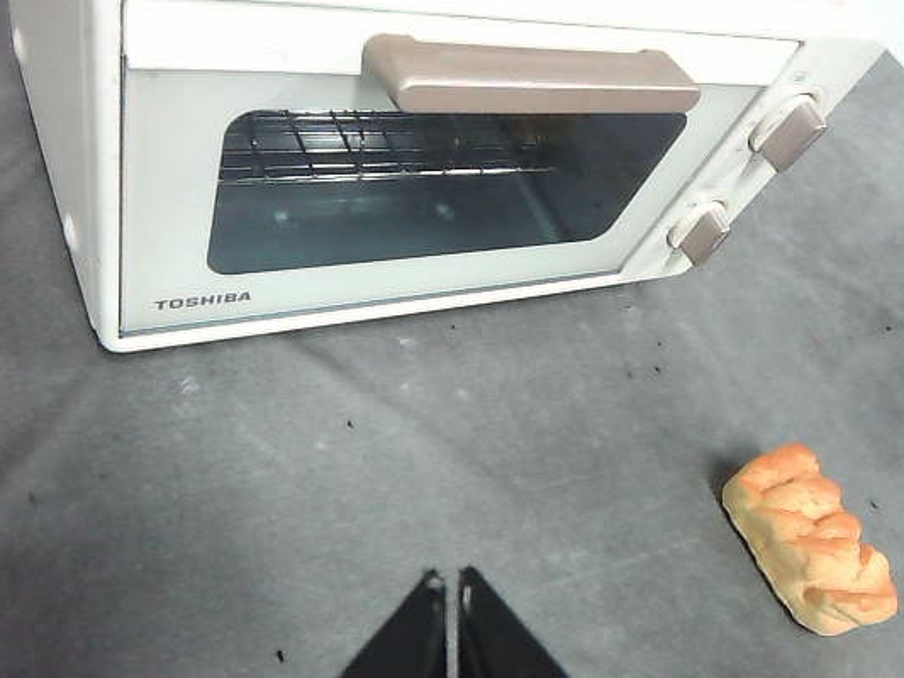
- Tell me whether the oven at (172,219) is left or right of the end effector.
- Left.
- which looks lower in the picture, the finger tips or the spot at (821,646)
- The spot at (821,646).
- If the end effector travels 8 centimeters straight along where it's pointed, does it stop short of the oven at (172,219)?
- Yes.
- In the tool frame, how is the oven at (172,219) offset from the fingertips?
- Left by 10.3 centimeters, up by 3.7 centimeters, forward by 17.5 centimeters.
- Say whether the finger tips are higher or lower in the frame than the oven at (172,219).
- Lower.
